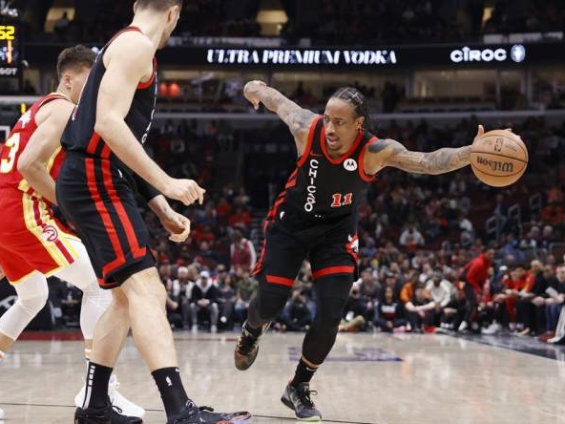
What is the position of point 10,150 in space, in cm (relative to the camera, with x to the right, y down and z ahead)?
(-166, -38, 568)

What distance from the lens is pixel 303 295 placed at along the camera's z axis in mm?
18212

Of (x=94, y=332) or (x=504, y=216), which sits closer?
(x=94, y=332)

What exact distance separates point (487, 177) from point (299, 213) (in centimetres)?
126

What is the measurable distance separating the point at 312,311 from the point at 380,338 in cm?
309

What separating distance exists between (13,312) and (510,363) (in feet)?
18.8

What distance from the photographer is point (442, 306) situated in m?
18.4

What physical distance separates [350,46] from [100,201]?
2825 centimetres

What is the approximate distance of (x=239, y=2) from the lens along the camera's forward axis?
3746 cm

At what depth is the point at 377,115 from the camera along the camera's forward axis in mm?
33979

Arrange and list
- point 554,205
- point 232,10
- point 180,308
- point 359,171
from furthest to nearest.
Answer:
point 232,10, point 554,205, point 180,308, point 359,171

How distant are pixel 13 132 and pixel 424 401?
10.3 feet

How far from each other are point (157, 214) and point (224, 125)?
92.5 feet

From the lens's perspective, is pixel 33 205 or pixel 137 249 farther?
pixel 33 205

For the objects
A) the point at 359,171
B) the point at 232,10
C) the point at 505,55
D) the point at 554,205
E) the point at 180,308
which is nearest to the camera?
the point at 359,171

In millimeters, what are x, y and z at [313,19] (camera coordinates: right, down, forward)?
(1198, -7443, 36248)

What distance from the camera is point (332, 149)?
5.52 m

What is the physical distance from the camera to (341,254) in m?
5.72

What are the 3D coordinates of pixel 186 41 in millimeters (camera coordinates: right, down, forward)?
(-3321, -5899, 32281)

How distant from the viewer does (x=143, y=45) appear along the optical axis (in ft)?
13.6

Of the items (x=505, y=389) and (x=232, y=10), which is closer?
(x=505, y=389)

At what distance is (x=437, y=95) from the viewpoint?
35.5 metres

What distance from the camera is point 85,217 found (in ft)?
14.0
